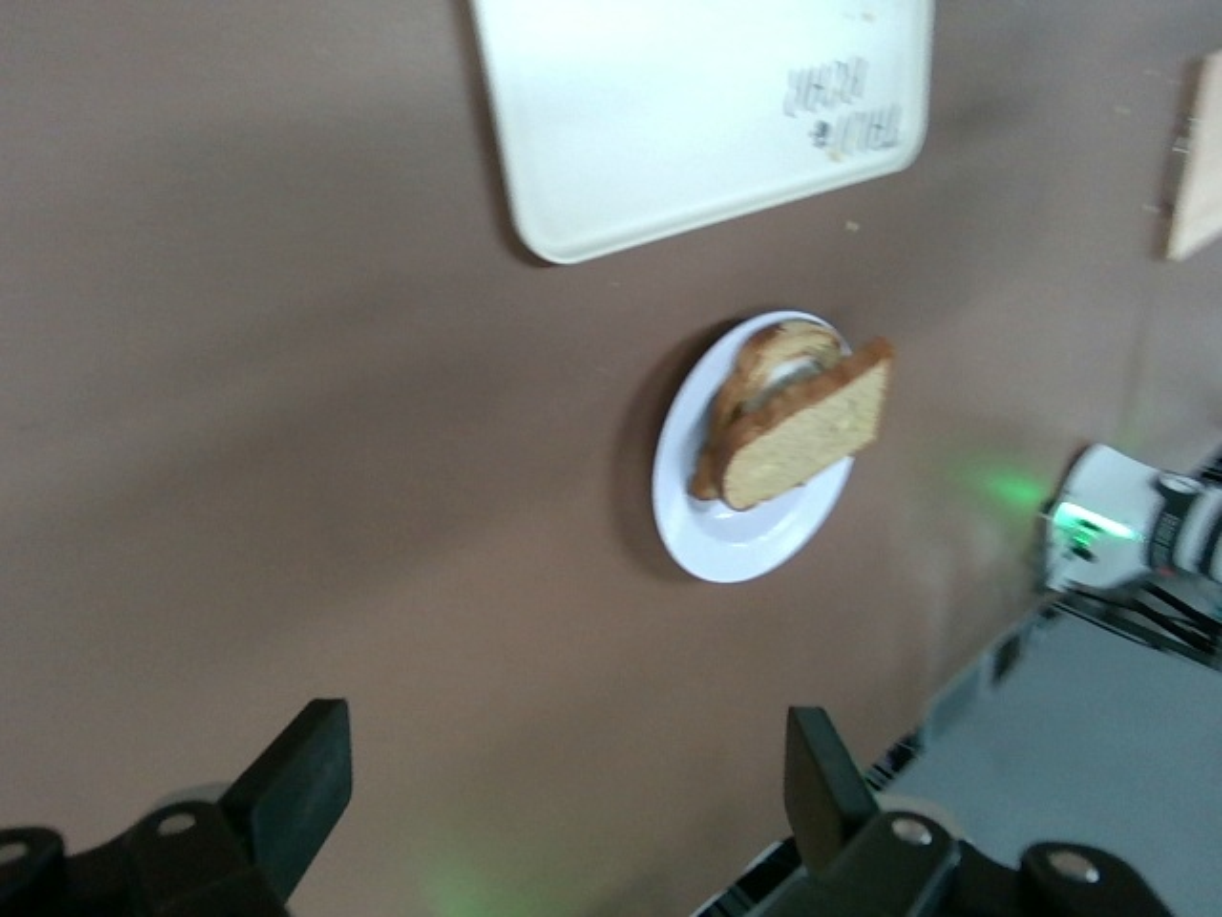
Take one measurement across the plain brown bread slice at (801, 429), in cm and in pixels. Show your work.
Actual size ≈ 14.3 cm
Edge pixels: (716, 479), (888, 380)
Size in pixels = √((888 - 716)² + (479 - 380)²) = 198 px
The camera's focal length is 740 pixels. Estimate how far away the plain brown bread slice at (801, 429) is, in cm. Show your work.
Distance = focal length × actual size / size in pixels = 740 × 14.3 / 198 = 53.4 cm
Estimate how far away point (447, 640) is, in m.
0.500
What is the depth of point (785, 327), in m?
0.528
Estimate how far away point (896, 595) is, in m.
0.835
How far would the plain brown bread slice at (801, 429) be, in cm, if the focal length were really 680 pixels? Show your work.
Distance = focal length × actual size / size in pixels = 680 × 14.3 / 198 = 49.1 cm
